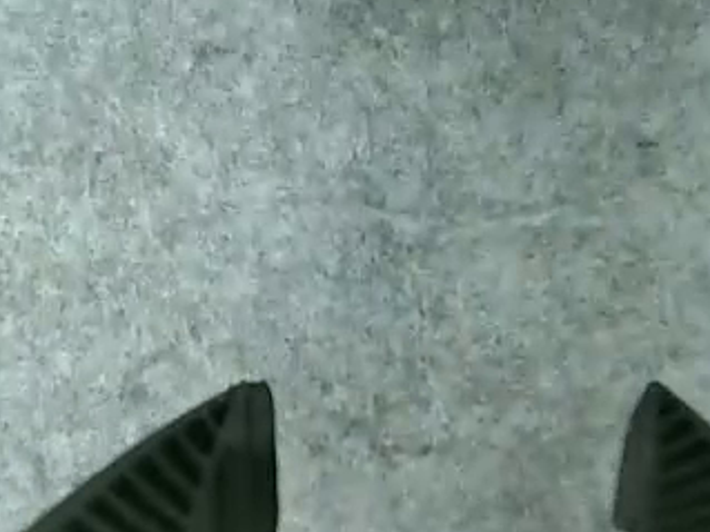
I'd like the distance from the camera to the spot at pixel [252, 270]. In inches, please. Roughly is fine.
8 inches

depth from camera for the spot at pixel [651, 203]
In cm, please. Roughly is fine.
20 centimeters

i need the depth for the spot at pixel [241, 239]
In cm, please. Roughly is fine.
20 centimeters

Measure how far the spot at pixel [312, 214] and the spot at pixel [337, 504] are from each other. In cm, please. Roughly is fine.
6 centimeters

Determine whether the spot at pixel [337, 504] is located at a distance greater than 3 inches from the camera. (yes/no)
yes

